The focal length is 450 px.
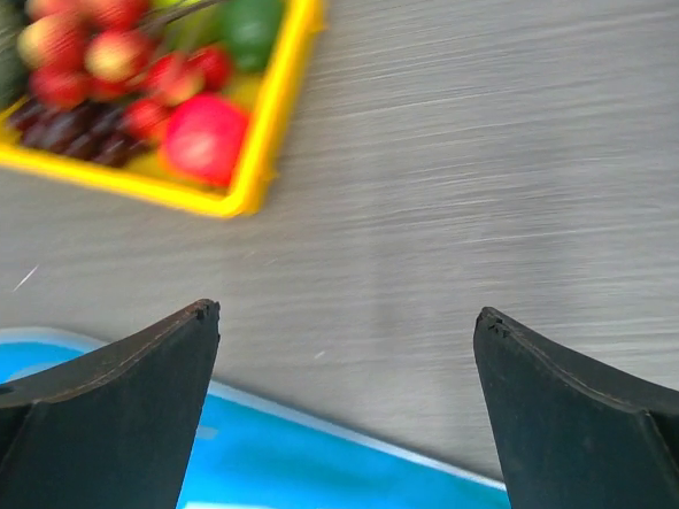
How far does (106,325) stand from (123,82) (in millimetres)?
216

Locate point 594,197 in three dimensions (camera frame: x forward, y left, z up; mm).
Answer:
(348, -202, 45)

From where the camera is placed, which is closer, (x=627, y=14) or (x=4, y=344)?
(x=627, y=14)

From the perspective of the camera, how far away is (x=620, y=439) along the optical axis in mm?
67

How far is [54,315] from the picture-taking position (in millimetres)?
433

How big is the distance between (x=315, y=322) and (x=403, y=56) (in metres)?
0.251

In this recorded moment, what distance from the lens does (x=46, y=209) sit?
0.459 meters

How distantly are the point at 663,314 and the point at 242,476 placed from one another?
0.330 metres

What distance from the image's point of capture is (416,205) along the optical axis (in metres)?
0.378

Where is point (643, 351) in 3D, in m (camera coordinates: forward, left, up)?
(0.319, -0.223, -0.071)

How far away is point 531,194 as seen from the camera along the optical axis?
1.178 ft

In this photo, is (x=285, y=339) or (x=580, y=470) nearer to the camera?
(x=580, y=470)

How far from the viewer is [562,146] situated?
1.186ft

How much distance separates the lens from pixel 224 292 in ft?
1.311

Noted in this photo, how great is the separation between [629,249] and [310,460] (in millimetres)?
286

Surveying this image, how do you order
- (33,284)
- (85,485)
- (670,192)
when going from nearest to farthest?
(85,485) < (670,192) < (33,284)

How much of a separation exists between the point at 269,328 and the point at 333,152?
0.540 ft

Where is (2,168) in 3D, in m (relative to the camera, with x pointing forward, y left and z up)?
(0.483, 0.357, 0.091)

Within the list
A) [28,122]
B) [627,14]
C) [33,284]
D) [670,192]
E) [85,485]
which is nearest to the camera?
[85,485]

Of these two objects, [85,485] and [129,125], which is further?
[129,125]

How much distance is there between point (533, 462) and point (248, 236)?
0.337 m

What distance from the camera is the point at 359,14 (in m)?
0.427

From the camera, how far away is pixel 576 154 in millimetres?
358
